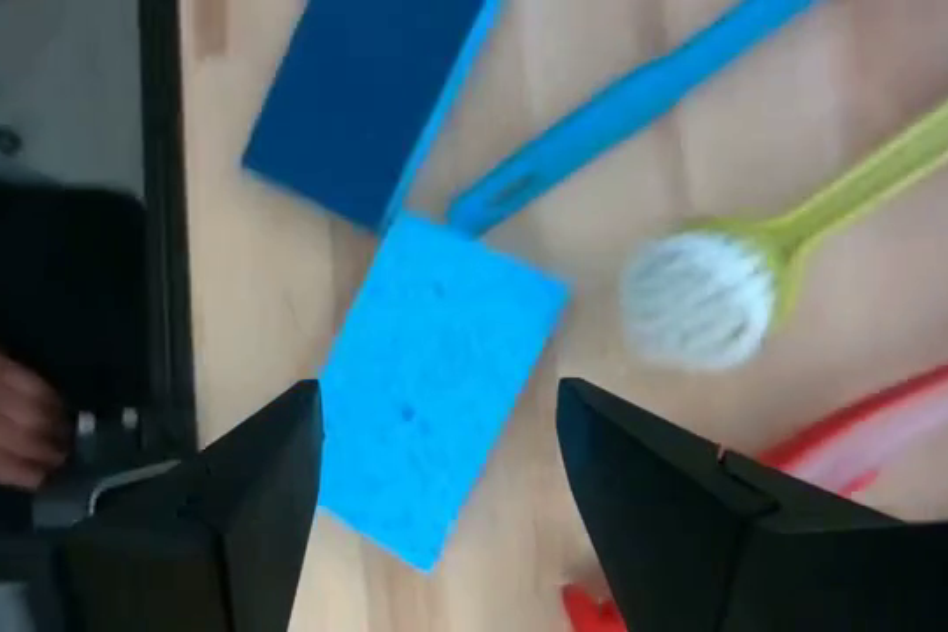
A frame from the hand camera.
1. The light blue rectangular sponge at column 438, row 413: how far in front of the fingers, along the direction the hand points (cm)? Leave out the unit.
6.7
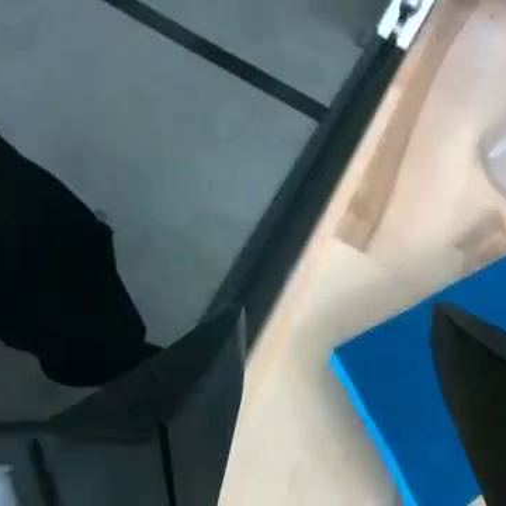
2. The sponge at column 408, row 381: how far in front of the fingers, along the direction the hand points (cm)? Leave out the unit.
3.6
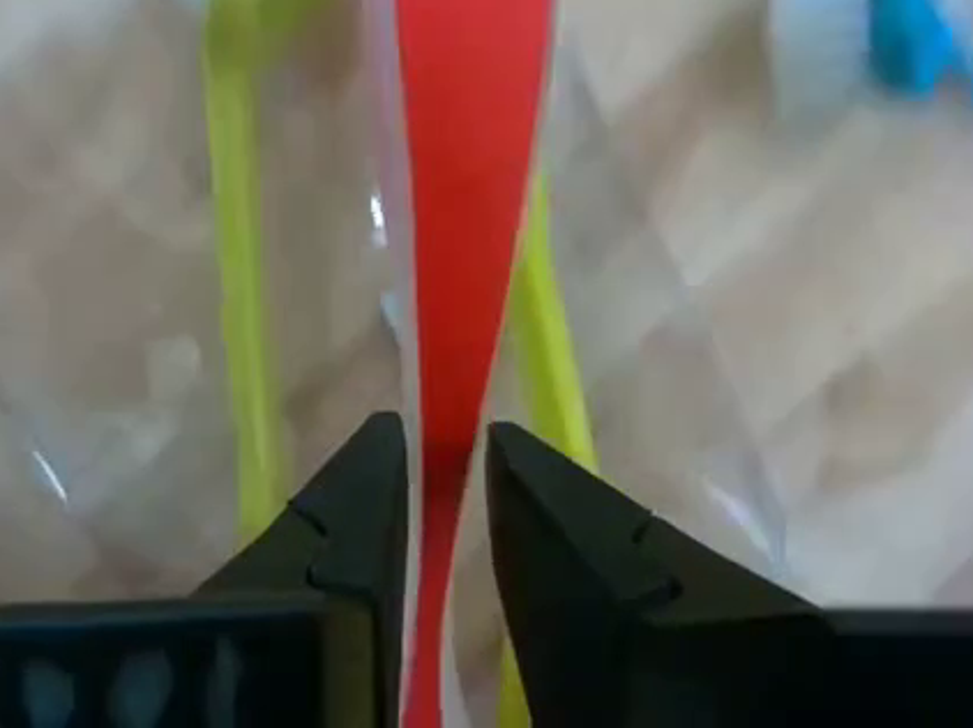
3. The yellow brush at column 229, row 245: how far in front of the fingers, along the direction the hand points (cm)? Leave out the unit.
6.1
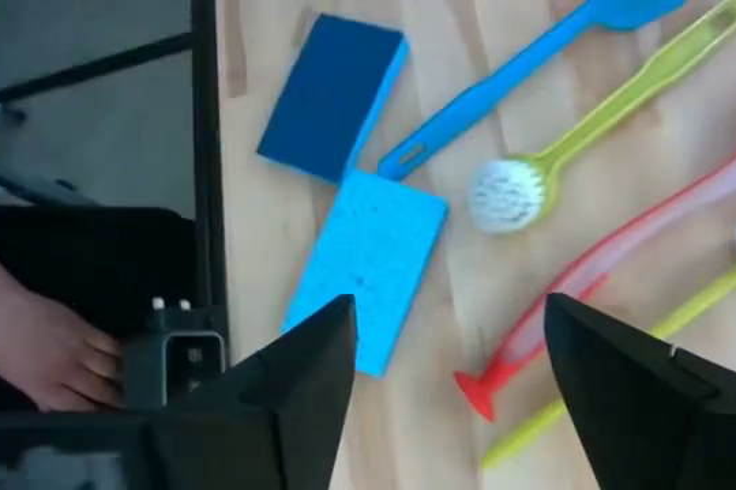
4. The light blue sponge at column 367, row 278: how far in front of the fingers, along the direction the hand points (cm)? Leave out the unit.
13.1
